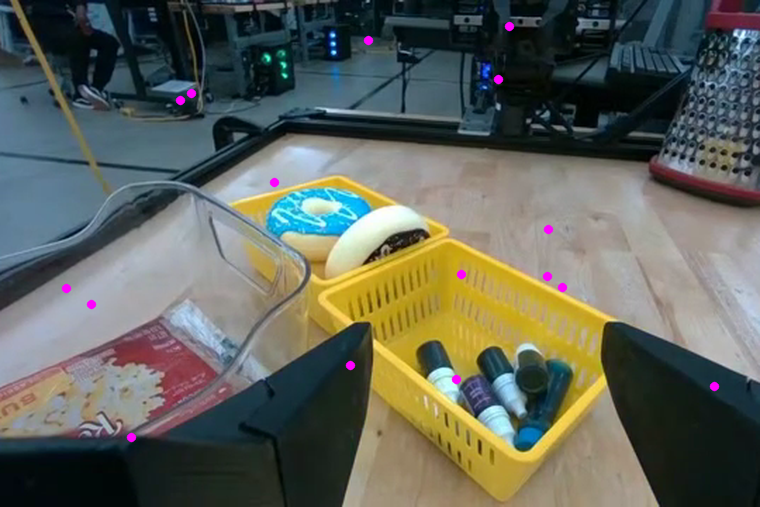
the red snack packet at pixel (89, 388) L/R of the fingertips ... left
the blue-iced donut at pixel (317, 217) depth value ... 33.9 centimeters
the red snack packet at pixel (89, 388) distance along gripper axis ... 8.3 centimeters
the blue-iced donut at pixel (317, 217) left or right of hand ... left
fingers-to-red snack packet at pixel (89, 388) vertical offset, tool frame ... down by 7.5 centimeters
